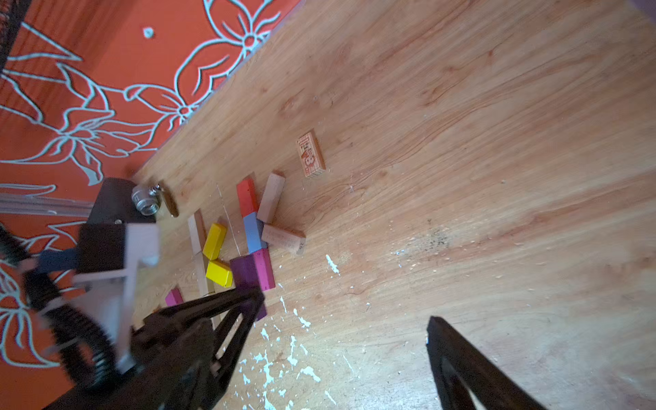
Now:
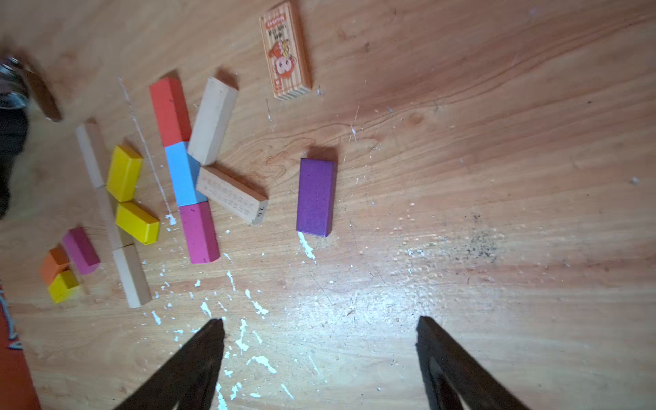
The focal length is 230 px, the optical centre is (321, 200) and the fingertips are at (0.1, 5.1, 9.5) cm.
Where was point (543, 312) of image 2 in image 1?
[488, 274]
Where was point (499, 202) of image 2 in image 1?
[439, 209]
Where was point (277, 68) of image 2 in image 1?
[306, 162]
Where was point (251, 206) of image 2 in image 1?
[296, 242]
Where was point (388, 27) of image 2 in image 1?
[360, 134]
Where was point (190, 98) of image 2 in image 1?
[258, 188]
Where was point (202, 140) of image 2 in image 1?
[265, 208]
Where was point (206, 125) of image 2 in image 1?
[268, 199]
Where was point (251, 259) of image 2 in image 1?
[296, 283]
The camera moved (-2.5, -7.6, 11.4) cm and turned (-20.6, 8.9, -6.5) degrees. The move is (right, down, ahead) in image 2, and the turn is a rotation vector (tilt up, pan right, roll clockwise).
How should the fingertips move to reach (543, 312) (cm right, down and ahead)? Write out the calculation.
Same point in image 1: (488, 274)
Lens distortion: small
Corrected for the turn = (488, 274) rotated by (20.6, -8.9, 6.5) degrees = (428, 200)
Disparity in x = 428 - 543 = -115 px
Pixels from centre = 428 - 321 = 107 px
Depth = (focal length * move right - pixels from centre * move ahead) / disparity = (230 * (-2.5) - 107 * 11.4) / (-115) = (-575 - 1219.8) / (-115) = -1794.8 / (-115) = 15.6 cm
Right of the camera: about 15.1 cm
Down from the camera: about 7.2 cm
Offset = (right, down, depth) - fingertips = (15.1, 7.2, 15.6) - (0.1, 5.1, 9.5) = (15.0, 2.1, 6.1) cm
Is that point where the fingertips would close? no
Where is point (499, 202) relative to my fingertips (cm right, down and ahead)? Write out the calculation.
Same point in image 1: (439, 209)
Lens distortion: small
Corrected for the turn = (439, 209) rotated by (20.6, -8.9, 6.5) degrees = (403, 137)
Disparity in x = 403 - 499 = -96 px
Pixels from centre = 403 - 321 = 82 px
Depth = (focal length * move right - pixels from centre * move ahead) / disparity = (230 * (-2.5) - 82 * 11.4) / (-96) = (-575 - 934.8) / (-96) = -1509.8 / (-96) = 15.7 cm
Right of the camera = (x - centre x) * depth / focal length = (499 - 321) * 15.7 / 230 = 12.2 cm
Down from the camera = (y - centre y) * depth / focal length = (202 - 200) * 15.7 / 230 = 0.1 cm
Offset = (right, down, depth) - fingertips = (12.2, 0.1, 15.7) - (0.1, 5.1, 9.5) = (12.1, -5.0, 6.2) cm
Is that point where the fingertips would close? no
